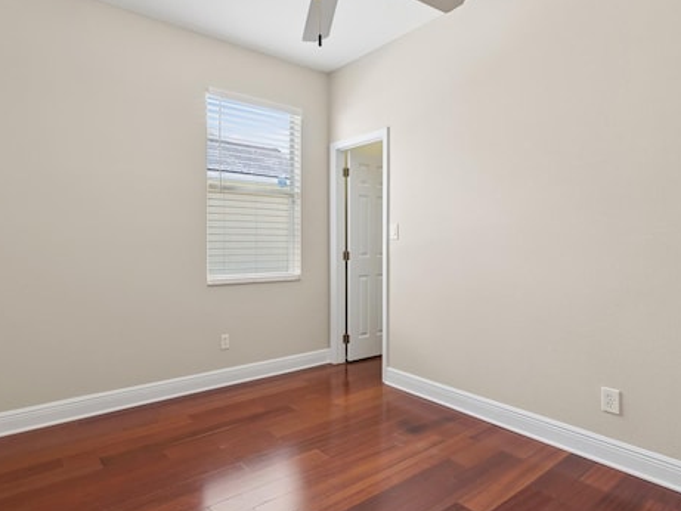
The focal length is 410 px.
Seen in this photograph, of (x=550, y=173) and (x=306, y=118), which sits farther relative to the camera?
(x=306, y=118)

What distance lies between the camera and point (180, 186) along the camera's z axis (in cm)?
320

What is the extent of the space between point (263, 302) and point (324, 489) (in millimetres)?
1936

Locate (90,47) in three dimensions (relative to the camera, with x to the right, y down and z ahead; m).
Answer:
(-1.74, -1.44, 2.76)

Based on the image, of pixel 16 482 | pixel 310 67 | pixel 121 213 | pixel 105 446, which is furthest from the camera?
pixel 310 67

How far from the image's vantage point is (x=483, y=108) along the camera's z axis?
2.93m

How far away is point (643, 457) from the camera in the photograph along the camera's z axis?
2259 millimetres

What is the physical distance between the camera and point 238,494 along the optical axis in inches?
77.7

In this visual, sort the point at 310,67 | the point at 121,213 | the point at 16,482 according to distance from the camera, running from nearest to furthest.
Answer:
the point at 16,482 → the point at 121,213 → the point at 310,67

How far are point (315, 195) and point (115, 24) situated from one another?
2.11 metres

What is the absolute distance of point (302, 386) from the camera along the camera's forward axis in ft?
11.5

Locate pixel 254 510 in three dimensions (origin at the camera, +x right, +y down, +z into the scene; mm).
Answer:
(-392, 1148, 1855)

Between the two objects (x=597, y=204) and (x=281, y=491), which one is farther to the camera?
(x=597, y=204)

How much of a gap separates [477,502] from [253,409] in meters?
1.62

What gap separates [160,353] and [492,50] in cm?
323

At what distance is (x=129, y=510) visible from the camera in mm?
1827

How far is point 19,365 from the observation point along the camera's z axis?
2.52 metres

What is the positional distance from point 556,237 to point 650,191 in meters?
0.50

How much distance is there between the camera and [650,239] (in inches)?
87.8

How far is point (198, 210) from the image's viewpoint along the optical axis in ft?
10.9

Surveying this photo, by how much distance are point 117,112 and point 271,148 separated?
4.32 ft

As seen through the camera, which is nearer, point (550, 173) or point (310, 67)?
point (550, 173)

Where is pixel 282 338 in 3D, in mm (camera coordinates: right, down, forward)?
(-551, 779, 3853)
